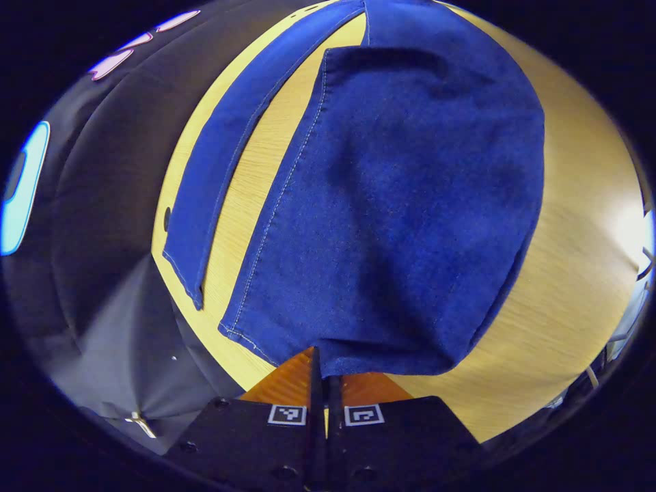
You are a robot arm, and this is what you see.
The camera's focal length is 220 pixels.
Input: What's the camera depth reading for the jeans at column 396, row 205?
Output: The depth is 11.1 centimeters.
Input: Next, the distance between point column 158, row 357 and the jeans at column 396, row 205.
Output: It comes to 62.8 centimeters.
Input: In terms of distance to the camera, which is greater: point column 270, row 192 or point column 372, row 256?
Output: The more distant is point column 270, row 192.
